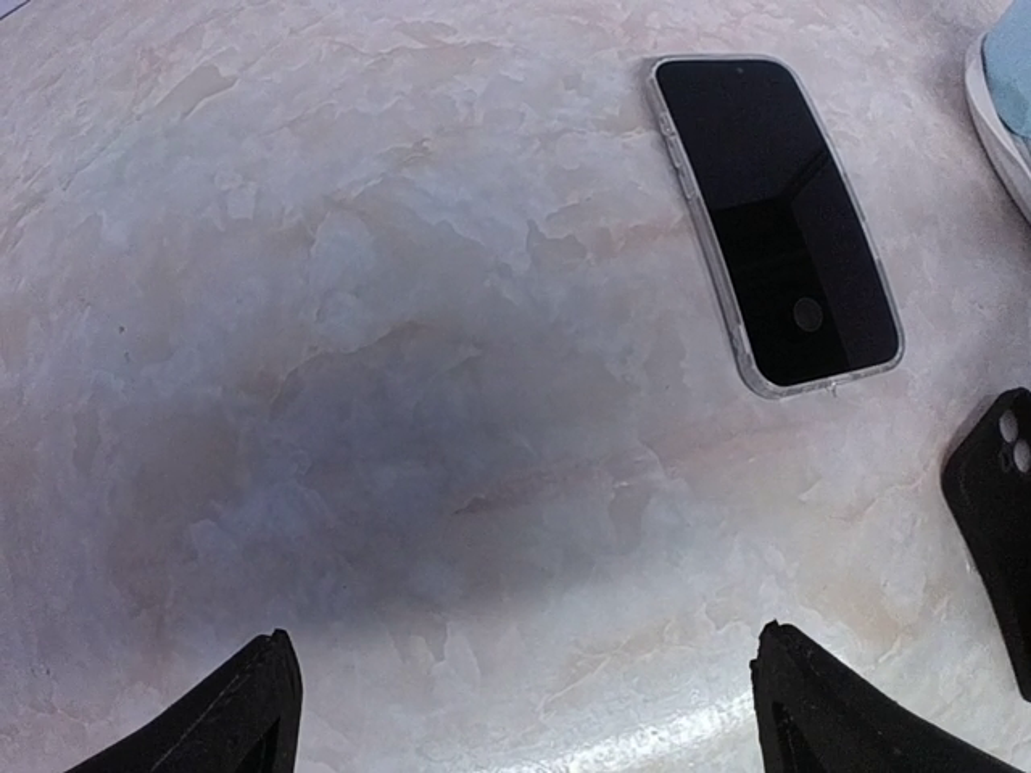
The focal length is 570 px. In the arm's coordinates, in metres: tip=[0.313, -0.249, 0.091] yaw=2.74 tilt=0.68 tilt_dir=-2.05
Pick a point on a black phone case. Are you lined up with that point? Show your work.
Black phone case: pixel (986, 490)
Where the gripper would land, going straight down: (508, 602)
Offset right in the picture ≈ 0.207 m
Offset up in the picture ≈ 0.022 m
Picture right, in the arm's axes = (cos(yaw), sin(yaw)) = (cos(2.74), sin(2.74)) = (-0.920, 0.391)
Picture up, in the arm's axes = (-sin(yaw), cos(yaw)) = (-0.391, -0.920)
Move = offset right * picture right + offset up * picture up = 0.207 * (-0.920, 0.391) + 0.022 * (-0.391, -0.920) = (-0.199, 0.061) m
New position = tip + move = (0.313, -0.249) + (-0.199, 0.061) = (0.114, -0.188) m
Length of the move = sqrt((-0.199)^2 + 0.061^2) = 0.208 m
Lined up (within 0.02 m)? 0.208 >= 0.02, so no
